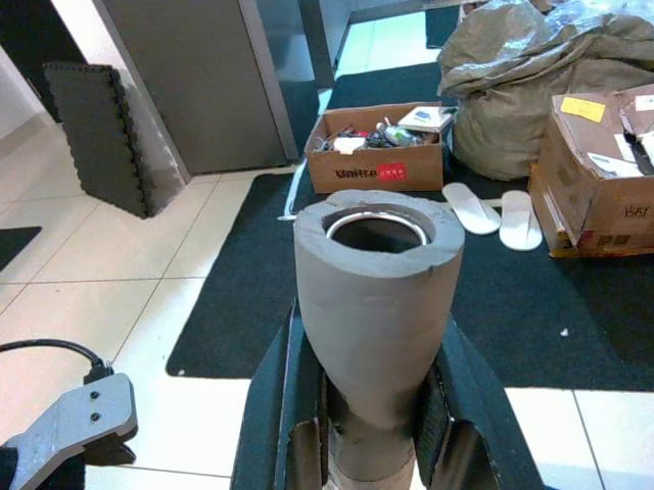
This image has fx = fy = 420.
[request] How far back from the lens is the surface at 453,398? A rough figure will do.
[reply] 7 centimeters.
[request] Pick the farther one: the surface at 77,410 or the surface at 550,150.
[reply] The surface at 550,150.
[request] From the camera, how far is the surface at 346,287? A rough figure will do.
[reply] 6 centimeters.
